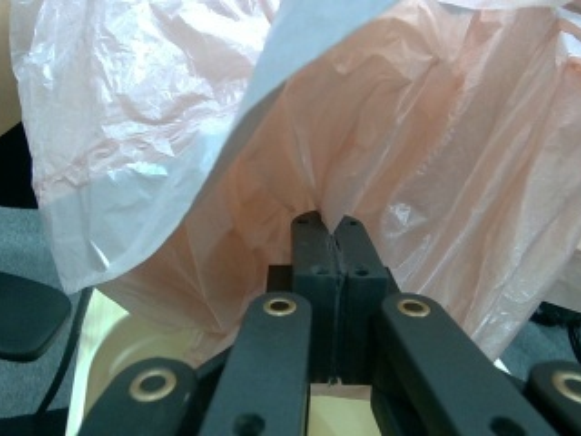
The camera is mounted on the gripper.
(1) Answer this for the image: the spot at (29, 280) closer to the camera than the spot at (365, 257)?
A: No
B: Yes
Solution: A
(2) Distance between the spot at (300, 171) and the spot at (471, 151) please
A: 0.106 m
B: 0.067 m
Solution: B
(3) Can you measure the spot at (29, 280) to the spot at (365, 257)?
A: 0.226 m
B: 2.213 m
C: 0.483 m
D: 1.034 m
Solution: C
(4) Estimate how far from the lens the spot at (538, 164) is.
A: 0.151 m
B: 0.074 m
C: 0.628 m
D: 0.308 m
Solution: A
(5) Depth reading at the spot at (471, 151)?
A: 0.266 m
B: 0.144 m
Solution: B
